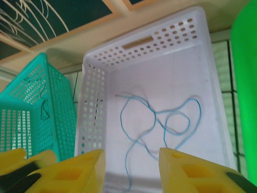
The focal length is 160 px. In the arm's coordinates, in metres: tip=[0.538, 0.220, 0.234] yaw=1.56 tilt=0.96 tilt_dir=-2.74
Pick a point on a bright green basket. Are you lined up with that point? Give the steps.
Bright green basket: at (245, 80)
Where the gripper would land if lowered straight down: (196, 159)
Gap right in the picture ≈ 0.082 m
Gap up in the picture ≈ 0.080 m
Picture right, in the arm's axes = (cos(yaw), sin(yaw)) = (cos(1.56), sin(1.56)) = (0.011, 1.000)
Picture up, in the arm's axes = (-sin(yaw), cos(yaw)) = (-1.000, 0.011)
Move = gap right × picture right + gap up × picture up = 0.082 × (0.011, 1.000) + 0.080 × (-1.000, 0.011) = (-0.079, 0.083) m
Goal = tip + move = (0.538, 0.220) + (-0.079, 0.083) = (0.459, 0.303) m
Distance to move = √((-0.079)² + 0.083²) = 0.115 m
Lined up (within 0.02 m)? 0.115 ≥ 0.02, so no
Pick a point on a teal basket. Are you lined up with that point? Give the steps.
Teal basket: at (60, 100)
Where the gripper would land if lowered straight down: (196, 159)
Gap right in the picture ≈ -0.279 m
Gap up in the picture ≈ 0.140 m
Picture right, in the arm's axes = (cos(yaw), sin(yaw)) = (cos(1.56), sin(1.56)) = (0.011, 1.000)
Picture up, in the arm's axes = (-sin(yaw), cos(yaw)) = (-1.000, 0.011)
Move = gap right × picture right + gap up × picture up = -0.279 × (0.011, 1.000) + 0.140 × (-1.000, 0.011) = (-0.143, -0.277) m
Goal = tip + move = (0.538, 0.220) + (-0.143, -0.277) = (0.395, -0.057) m
Distance to move = √((-0.143)² + (-0.277)²) = 0.312 m
Lined up (within 0.02 m)? 0.312 ≥ 0.02, so no
